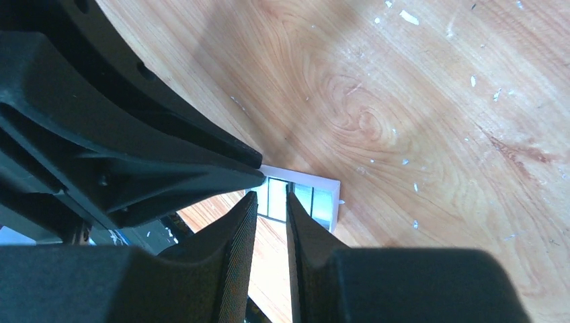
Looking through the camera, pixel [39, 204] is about 4.3 inches away.
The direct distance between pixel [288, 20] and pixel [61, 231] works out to 5.6 inches.
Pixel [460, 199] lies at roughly 5.4 inches from the camera.
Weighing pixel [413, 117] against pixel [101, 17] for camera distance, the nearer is pixel [101, 17].
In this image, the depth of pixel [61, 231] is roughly 4.7 inches.
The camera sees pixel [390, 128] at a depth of 5.6 inches.
